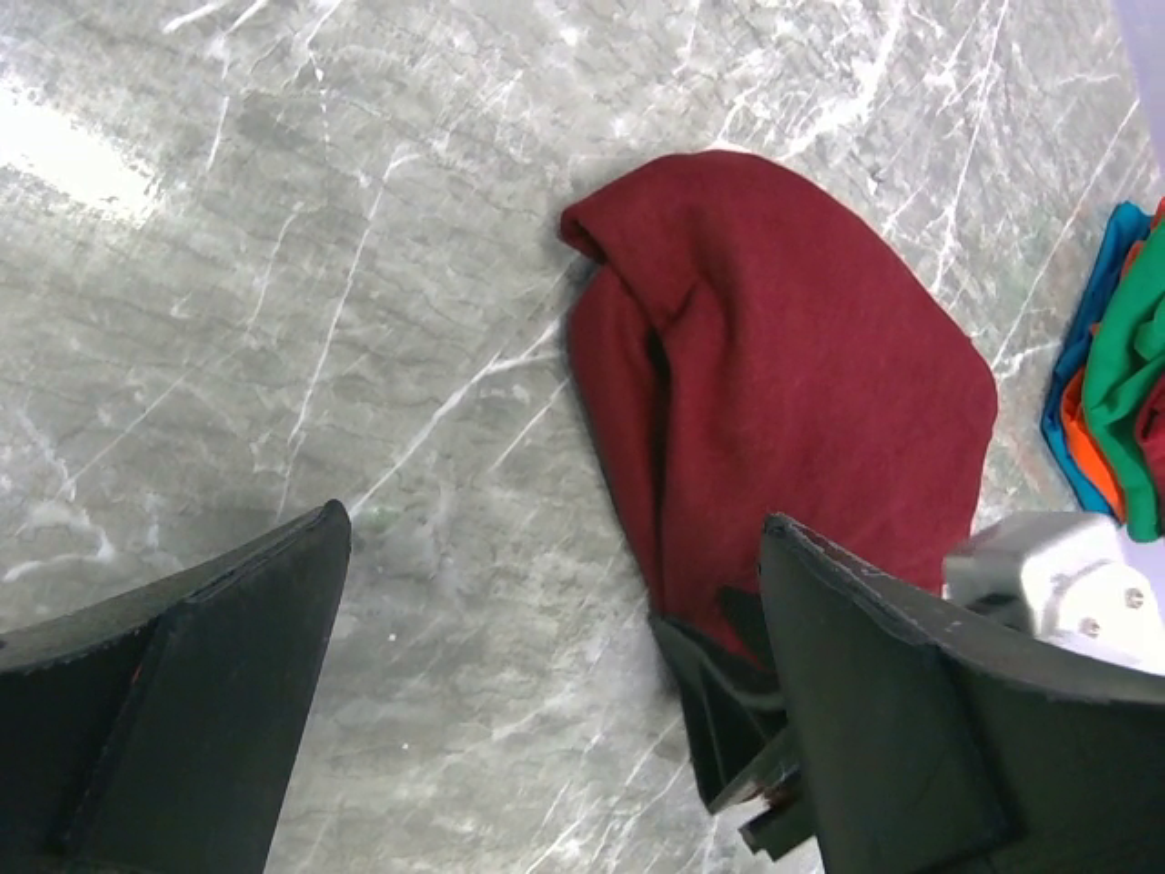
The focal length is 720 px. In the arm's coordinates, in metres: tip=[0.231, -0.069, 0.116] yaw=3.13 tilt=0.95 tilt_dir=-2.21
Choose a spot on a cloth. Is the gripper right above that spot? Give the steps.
Cloth: at (767, 365)
Where the gripper would land: (356, 452)
Gap right in the image ~ 0.130 m
Gap up in the image ~ 0.029 m
Image right, in the arm's axes = (cos(yaw), sin(yaw)) = (cos(3.13), sin(3.13)) = (-1.000, 0.012)
Image up, in the arm's axes = (-sin(yaw), cos(yaw)) = (-0.012, -1.000)
Move = gap right * image right + gap up * image up = 0.130 * (-1.000, 0.012) + 0.029 * (-0.012, -1.000) = (-0.130, -0.027) m
Target = tip + move = (0.231, -0.069) + (-0.130, -0.027) = (0.101, -0.096) m
Distance to move = sqrt((-0.130)**2 + (-0.027)**2) = 0.133 m
Lined up (within 0.02 m)? 0.133 >= 0.02, so no
